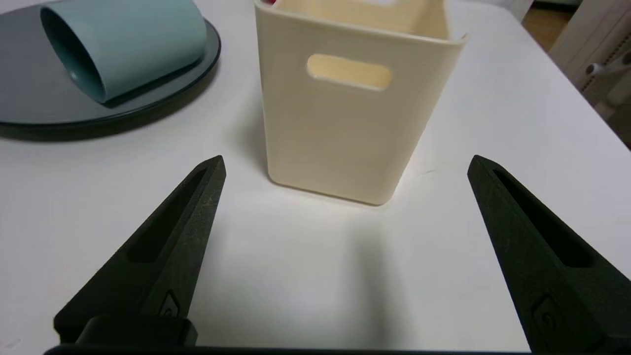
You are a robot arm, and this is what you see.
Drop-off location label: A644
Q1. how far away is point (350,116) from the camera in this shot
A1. 178 millimetres

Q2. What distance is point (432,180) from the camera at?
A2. 264 millimetres

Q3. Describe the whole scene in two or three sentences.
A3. A cream-colored bin with a handle slot stands on a white table in front of two black gripper fingers. To the left, a blue-green cup lies on its side on a dark round plate.

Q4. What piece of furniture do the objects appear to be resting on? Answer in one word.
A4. Table

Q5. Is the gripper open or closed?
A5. It is open.

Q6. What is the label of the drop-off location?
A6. The drop-off location is labeled A644.

